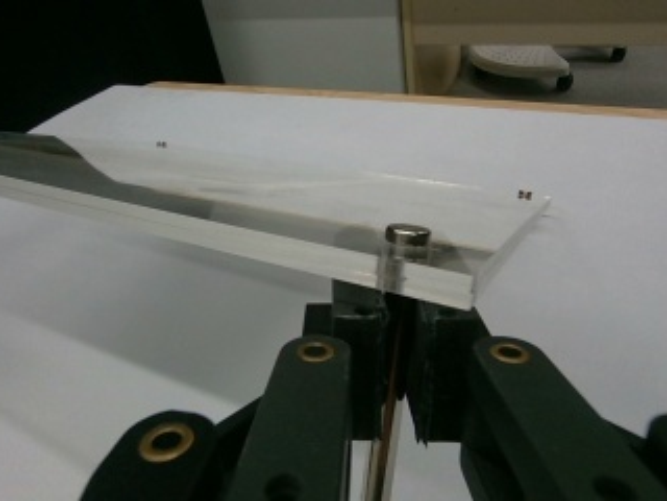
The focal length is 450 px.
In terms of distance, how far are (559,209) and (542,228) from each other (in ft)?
0.074

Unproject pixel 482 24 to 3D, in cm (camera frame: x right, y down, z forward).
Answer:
(43.1, -65.3, 128.9)

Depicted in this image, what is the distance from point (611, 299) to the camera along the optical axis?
0.223m

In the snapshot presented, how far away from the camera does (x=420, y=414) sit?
79 millimetres

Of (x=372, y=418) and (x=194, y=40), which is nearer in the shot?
(x=372, y=418)

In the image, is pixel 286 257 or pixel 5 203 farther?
pixel 5 203

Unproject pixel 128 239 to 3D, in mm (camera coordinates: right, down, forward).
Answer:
(-147, -8, 329)

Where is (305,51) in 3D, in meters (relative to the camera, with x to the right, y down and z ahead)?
(-0.088, -0.633, 1.439)

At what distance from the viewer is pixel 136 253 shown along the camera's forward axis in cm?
31.4

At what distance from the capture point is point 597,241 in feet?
0.836

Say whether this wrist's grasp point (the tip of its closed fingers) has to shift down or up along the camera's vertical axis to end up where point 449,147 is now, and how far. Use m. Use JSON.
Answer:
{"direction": "up", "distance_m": 0.088}

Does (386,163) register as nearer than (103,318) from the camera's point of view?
No

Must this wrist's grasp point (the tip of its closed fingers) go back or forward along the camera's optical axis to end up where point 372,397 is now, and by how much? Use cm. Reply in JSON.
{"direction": "back", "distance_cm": 3.3}

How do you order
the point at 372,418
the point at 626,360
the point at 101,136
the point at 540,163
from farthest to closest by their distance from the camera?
the point at 101,136
the point at 540,163
the point at 626,360
the point at 372,418

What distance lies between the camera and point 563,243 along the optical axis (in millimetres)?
258

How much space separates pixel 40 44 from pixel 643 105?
167.9 centimetres

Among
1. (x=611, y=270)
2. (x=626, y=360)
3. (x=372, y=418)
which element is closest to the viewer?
(x=372, y=418)

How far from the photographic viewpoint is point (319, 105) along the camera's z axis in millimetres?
457

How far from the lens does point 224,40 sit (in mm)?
1463

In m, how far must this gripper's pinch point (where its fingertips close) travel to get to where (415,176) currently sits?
0.234

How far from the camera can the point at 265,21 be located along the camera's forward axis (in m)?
1.403

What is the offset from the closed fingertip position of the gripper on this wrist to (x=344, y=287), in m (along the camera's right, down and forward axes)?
(-0.010, 0.001, -0.024)

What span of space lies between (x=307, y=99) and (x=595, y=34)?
1.096 metres

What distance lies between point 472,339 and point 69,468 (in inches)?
8.13

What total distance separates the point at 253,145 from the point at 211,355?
9.08 inches

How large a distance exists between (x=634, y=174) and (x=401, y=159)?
6.29 inches

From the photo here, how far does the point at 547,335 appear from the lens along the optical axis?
21.5 cm
